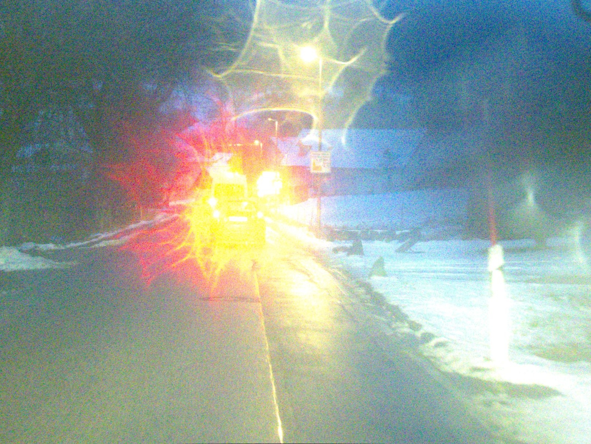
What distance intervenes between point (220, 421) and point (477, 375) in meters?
3.04

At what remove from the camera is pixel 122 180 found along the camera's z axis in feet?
224

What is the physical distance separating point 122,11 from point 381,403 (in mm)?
22169

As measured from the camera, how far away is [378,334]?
14.5m

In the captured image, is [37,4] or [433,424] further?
[37,4]

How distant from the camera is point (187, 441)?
8241 mm

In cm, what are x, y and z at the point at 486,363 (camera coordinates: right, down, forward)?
(170, 125, 1135)

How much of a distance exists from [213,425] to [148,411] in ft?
2.49

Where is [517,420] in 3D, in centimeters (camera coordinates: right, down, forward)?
(157, 139, 900)

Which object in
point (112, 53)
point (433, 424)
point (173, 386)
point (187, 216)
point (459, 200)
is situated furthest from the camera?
point (187, 216)

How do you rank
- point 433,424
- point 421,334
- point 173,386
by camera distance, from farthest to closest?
point 421,334 → point 173,386 → point 433,424

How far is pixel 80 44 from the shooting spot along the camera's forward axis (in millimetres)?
30805

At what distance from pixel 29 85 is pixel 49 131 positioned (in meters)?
1.60

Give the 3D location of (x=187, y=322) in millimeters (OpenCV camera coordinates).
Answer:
(-1367, 1252, 15942)

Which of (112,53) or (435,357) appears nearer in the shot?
(435,357)

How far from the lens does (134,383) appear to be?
10837mm

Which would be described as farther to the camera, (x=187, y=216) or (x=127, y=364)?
(x=187, y=216)

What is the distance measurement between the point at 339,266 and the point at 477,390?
1575 centimetres

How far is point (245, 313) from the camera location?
17.0 m

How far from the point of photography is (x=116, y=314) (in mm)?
16950

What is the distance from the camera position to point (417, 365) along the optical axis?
12319 mm

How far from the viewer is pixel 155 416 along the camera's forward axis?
9.04 m

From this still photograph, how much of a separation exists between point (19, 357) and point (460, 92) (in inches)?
202
